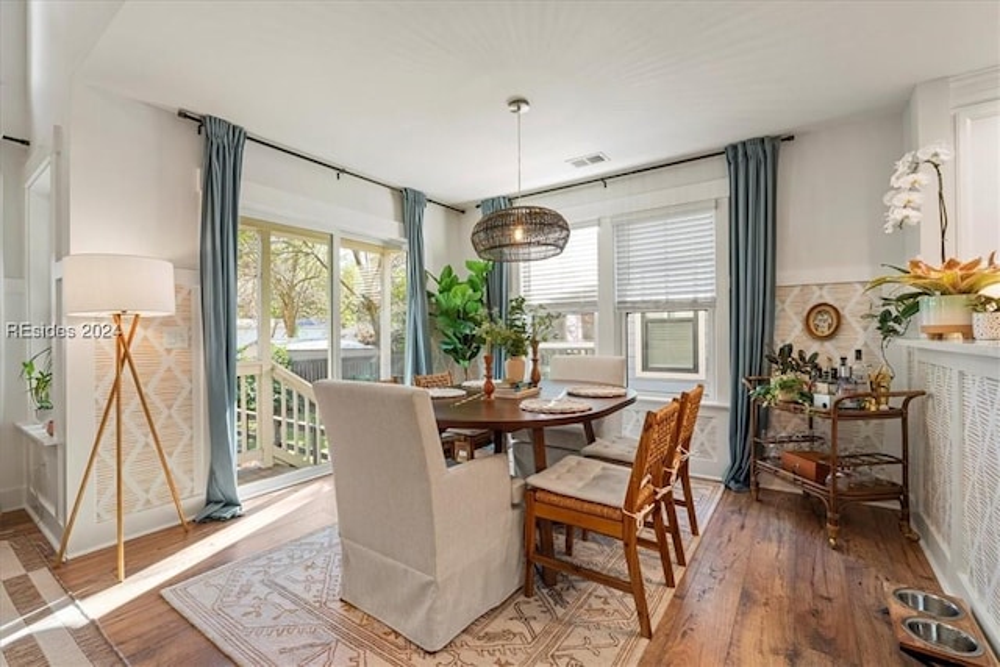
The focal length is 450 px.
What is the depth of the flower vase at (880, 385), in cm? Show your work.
Edge pixels: (880, 365), (884, 408)
Actual span ≈ 25.8 cm
Span in pixels = √((884 − 880)² + (408 − 365)²) = 43 px
Depth = focal length × actual span / span in pixels = 450 × 25.8 / 43 = 270.0 cm
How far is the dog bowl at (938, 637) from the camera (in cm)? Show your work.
Edge pixels: (904, 623), (982, 651)
Actual span ≈ 29.5 cm
Span in pixels = √((982 − 904)² + (651 − 623)²) = 83 px
Depth = focal length × actual span / span in pixels = 450 × 29.5 / 83 = 159.9 cm
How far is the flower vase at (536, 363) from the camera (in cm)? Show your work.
Edge pixels: (536, 339), (535, 386)
Actual span ≈ 31.4 cm
Span in pixels = √((536 − 535)² + (386 − 339)²) = 47 px
Depth = focal length × actual span / span in pixels = 450 × 31.4 / 47 = 300.6 cm
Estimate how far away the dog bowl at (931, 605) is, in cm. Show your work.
Edge pixels: (892, 592), (962, 614)
Actual span ≈ 29.1 cm
Span in pixels = √((962 − 892)² + (614 − 592)²) = 73 px
Depth = focal length × actual span / span in pixels = 450 × 29.1 / 73 = 179.4 cm
